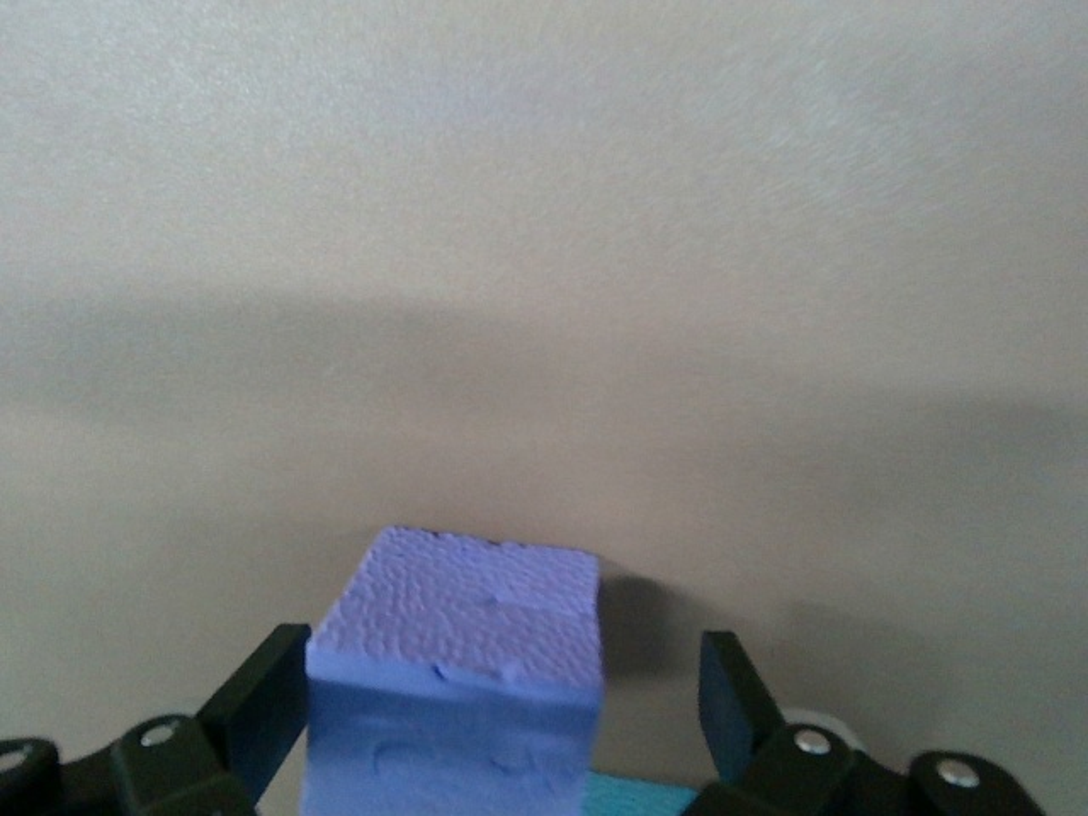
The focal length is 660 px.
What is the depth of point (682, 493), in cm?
16.9
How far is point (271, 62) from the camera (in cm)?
14.9
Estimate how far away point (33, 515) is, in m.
0.180
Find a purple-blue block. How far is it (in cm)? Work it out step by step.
Pixel: (454, 672)
Edge pixels: (308, 671), (600, 671)
Size in pixels = 600 - 308 = 292 px
True size ≈ 5.4 cm
Distance = focal length × true size / size in pixels = 660 × 5.4 / 292 = 12.2 cm
